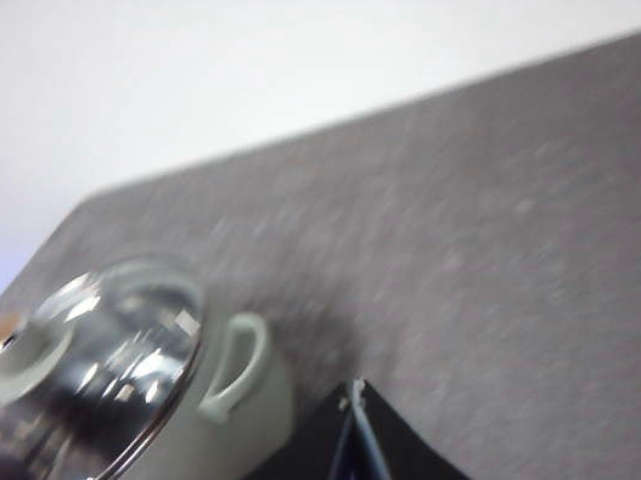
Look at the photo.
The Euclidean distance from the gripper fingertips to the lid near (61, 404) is 39.1 cm.
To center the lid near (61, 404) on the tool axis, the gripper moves 23.3 cm left and 17.2 cm down.
